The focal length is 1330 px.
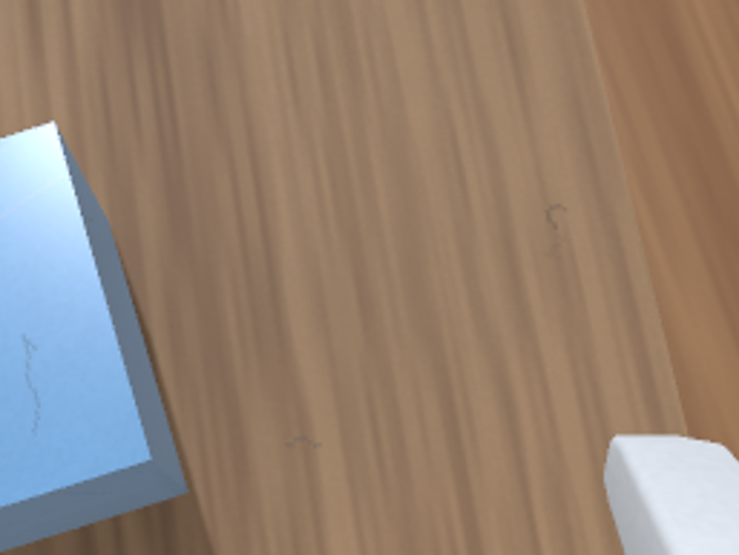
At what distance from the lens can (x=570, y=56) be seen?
0.553 feet

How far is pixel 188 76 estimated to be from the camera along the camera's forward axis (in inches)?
6.54

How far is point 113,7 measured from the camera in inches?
6.62

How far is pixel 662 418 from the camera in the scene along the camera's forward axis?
15.8cm

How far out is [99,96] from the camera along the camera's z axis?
0.542 ft

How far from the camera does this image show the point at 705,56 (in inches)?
6.67
